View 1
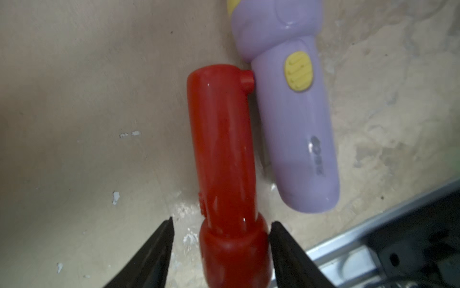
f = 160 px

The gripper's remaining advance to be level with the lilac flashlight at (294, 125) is 16 mm.
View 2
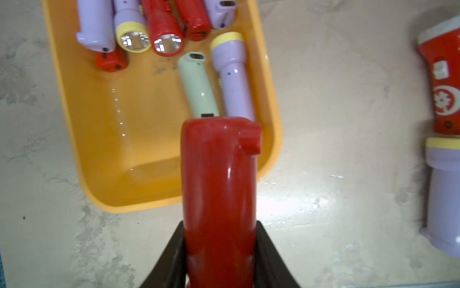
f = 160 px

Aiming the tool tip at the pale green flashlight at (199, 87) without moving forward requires 30 mm to the left and 52 mm up.
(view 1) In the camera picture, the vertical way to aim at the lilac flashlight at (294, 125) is up.
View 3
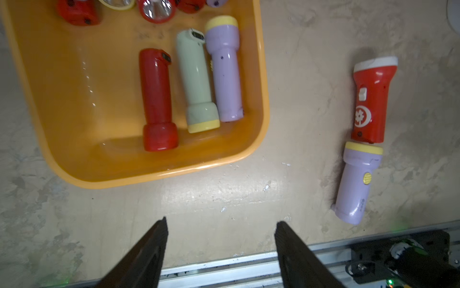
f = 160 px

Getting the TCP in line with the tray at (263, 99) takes 48 mm to the right and 43 mm up.
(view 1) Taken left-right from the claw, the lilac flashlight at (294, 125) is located 37 mm to the right.
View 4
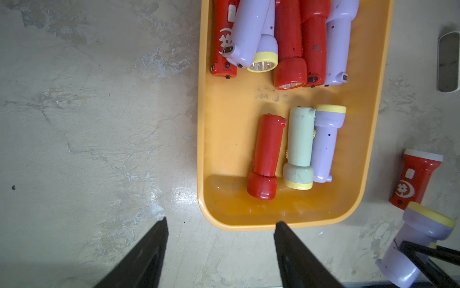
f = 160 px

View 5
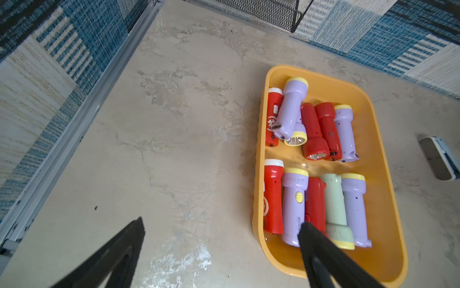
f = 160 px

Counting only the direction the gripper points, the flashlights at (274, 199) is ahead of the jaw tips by 140 mm.
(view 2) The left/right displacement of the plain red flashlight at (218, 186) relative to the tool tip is 2 mm to the left.
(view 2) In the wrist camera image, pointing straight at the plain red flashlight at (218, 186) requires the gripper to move up.
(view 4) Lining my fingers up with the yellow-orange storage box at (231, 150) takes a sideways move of 14 mm to the right.
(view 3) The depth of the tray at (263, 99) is 188 mm.
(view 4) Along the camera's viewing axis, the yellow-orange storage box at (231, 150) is 265 mm out.
